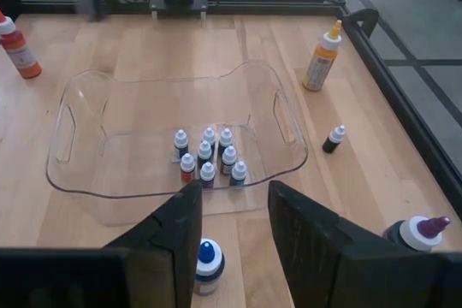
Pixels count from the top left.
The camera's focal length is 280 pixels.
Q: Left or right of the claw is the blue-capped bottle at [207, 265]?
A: left
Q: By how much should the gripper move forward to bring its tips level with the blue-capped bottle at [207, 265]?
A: 0.089 meters
